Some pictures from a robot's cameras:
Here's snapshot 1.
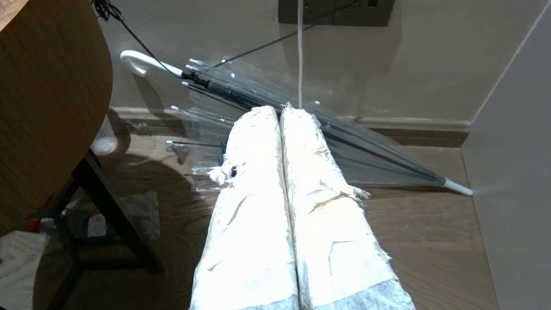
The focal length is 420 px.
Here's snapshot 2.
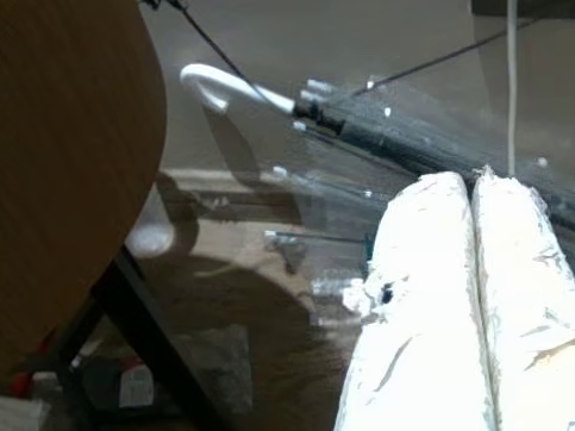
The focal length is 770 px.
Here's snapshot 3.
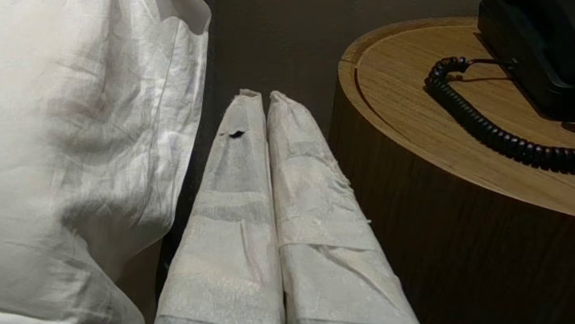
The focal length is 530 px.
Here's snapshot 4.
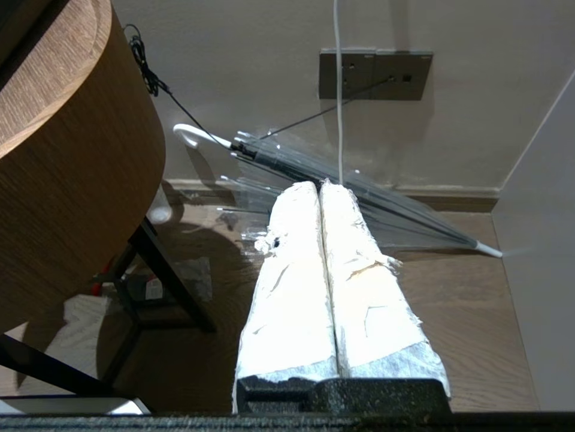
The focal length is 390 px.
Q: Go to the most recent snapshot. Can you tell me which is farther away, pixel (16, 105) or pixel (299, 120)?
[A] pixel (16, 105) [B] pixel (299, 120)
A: [B]
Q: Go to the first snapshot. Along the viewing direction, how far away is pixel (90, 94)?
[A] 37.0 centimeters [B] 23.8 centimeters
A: [A]
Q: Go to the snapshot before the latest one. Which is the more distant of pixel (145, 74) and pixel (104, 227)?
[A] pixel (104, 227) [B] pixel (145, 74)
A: [B]
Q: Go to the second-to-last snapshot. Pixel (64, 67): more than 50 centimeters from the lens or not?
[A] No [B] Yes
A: [A]
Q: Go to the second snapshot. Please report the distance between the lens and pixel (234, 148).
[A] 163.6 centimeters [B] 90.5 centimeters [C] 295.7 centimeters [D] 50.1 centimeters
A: [B]
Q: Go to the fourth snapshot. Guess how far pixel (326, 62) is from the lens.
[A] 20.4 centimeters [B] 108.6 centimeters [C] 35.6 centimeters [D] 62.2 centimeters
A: [D]
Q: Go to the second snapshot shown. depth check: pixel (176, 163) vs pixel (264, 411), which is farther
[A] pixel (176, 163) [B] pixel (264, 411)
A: [A]
